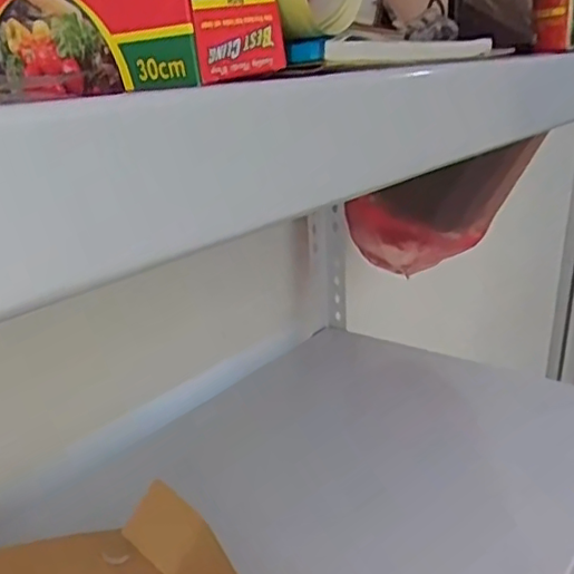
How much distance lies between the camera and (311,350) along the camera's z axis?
0.85m

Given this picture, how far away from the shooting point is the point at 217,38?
26.9cm

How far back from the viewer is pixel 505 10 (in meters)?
0.72

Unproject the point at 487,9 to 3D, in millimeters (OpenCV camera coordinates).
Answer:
(194, -269, 690)

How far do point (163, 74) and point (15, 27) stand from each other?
0.09 meters

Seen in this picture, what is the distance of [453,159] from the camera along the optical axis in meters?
0.78

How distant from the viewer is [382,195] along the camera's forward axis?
837 mm

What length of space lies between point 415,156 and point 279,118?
0.530 ft

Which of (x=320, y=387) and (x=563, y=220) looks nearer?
(x=320, y=387)

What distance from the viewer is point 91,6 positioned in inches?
11.24

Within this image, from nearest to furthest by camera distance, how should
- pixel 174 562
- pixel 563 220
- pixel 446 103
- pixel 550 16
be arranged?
pixel 174 562 < pixel 550 16 < pixel 446 103 < pixel 563 220

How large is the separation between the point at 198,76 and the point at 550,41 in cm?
37.3

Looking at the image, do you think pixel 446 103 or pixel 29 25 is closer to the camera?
pixel 29 25

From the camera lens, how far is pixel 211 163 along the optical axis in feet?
2.76

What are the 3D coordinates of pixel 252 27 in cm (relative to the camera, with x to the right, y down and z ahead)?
(-1.5, -10.6, 28.2)

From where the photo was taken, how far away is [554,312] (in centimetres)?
208.3

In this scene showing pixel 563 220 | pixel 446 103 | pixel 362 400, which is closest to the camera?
pixel 446 103

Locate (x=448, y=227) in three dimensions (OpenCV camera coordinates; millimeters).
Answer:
(193, -70, 831)

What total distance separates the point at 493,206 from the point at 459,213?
0.05 meters

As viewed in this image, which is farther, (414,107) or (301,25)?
(414,107)

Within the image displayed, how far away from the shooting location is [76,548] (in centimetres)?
44.0

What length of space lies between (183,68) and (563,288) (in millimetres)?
2012

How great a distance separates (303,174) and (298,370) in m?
0.25
